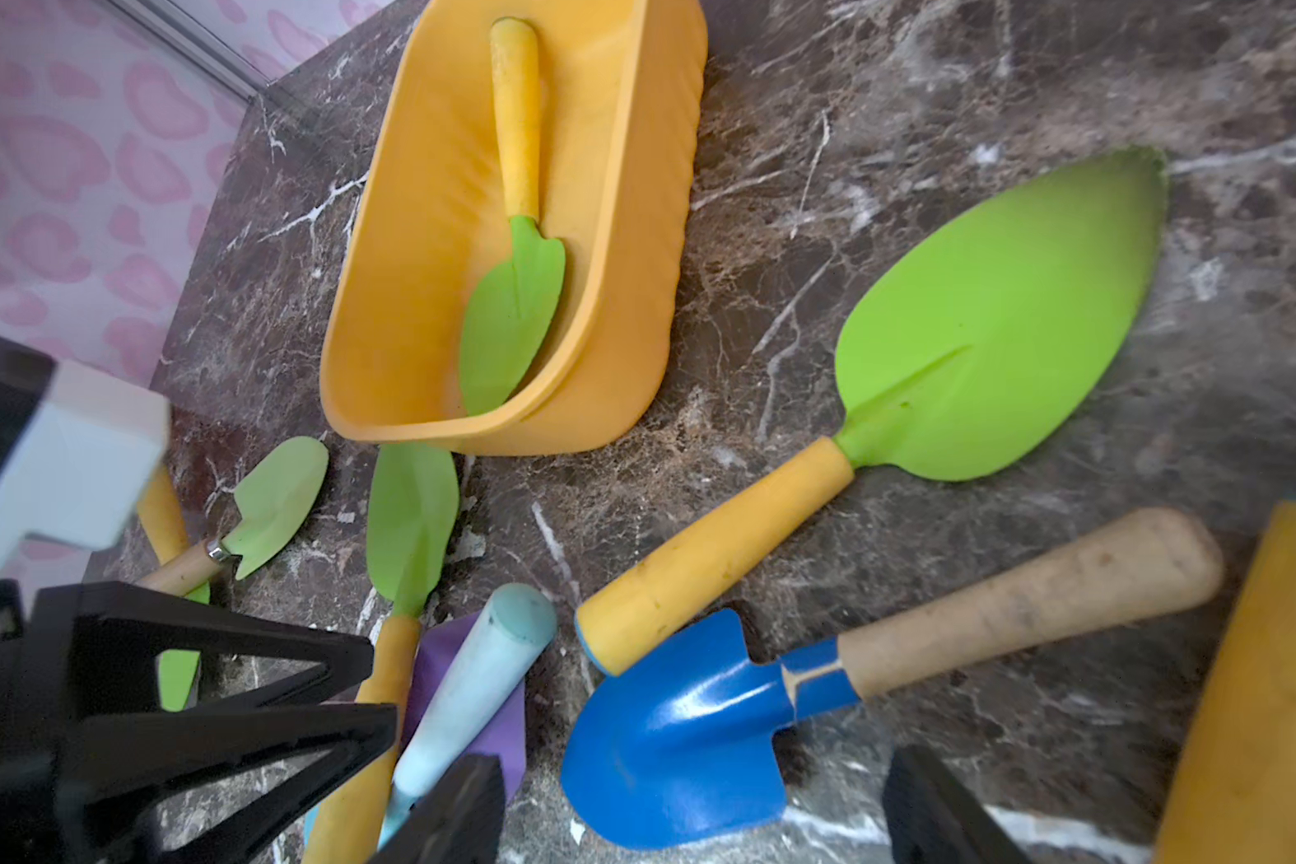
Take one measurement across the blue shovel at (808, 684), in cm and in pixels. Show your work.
Actual span ≈ 20.1 cm
Opposite edges: (572, 805), (1154, 508)
Span in pixels = √((1154 − 572)² + (805 − 508)²) = 653 px
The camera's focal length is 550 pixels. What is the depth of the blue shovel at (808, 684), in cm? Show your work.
Distance = focal length × actual span ÷ span in pixels = 550 × 20.1 ÷ 653 = 16.9 cm
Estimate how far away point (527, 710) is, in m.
0.231
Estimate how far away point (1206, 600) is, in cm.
12.7
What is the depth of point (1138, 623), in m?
0.143
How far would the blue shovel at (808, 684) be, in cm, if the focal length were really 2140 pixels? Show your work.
Distance = focal length × actual span ÷ span in pixels = 2140 × 20.1 ÷ 653 = 65.9 cm
